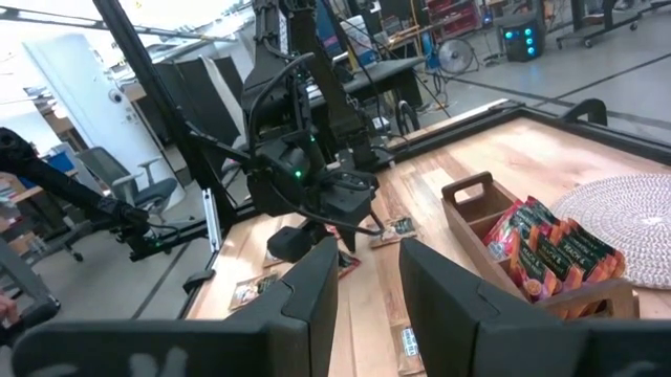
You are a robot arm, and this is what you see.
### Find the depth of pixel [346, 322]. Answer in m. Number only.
0.41

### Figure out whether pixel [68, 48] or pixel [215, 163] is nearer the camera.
pixel [215, 163]

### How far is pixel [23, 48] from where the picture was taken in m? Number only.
3.11

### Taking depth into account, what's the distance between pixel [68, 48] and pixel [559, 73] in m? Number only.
5.06

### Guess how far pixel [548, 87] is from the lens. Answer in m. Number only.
3.41

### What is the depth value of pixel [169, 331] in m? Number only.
0.04

